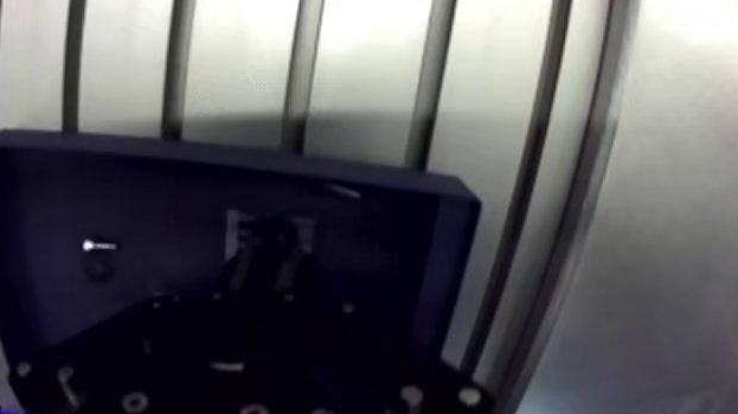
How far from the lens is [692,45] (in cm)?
16.0

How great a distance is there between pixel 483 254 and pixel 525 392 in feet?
0.276

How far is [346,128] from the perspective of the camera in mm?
174

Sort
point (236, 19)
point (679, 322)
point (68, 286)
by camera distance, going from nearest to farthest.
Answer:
point (236, 19) < point (68, 286) < point (679, 322)

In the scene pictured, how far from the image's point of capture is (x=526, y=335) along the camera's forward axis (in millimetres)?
213

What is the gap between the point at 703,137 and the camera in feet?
0.574

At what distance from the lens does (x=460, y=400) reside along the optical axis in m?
0.093

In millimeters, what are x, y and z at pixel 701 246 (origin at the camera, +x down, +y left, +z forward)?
(19, -179, 195)

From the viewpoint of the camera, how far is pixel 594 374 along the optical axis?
0.706 ft

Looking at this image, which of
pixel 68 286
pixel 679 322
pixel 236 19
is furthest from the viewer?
pixel 679 322

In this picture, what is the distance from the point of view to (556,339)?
8.03 inches

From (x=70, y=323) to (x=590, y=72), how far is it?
0.273m

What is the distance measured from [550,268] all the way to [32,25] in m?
0.263

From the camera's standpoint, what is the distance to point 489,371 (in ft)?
0.731

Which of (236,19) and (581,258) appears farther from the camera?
(581,258)

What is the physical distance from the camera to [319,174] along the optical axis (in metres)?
0.150

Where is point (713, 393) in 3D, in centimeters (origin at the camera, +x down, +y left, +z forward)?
(13.2, -25.3, 24.0)

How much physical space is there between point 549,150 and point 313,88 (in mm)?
103

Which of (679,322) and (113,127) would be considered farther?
(679,322)

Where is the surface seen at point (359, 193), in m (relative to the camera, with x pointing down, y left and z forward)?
(-0.005, 0.004, 0.176)

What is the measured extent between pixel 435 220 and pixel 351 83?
0.197 feet

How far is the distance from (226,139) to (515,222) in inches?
5.15
